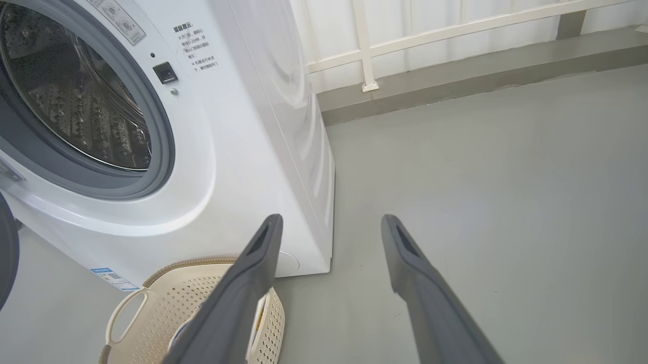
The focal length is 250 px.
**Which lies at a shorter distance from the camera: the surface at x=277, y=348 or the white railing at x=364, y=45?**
The surface at x=277, y=348.

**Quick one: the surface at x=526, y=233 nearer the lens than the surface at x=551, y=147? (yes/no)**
Yes.

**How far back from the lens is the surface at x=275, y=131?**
Approx. 35.0 cm.

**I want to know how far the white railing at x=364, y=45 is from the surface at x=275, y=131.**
Approx. 85.0 cm.

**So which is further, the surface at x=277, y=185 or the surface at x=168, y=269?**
The surface at x=168, y=269.

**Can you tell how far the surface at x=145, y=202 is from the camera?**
Approx. 44.3 cm.

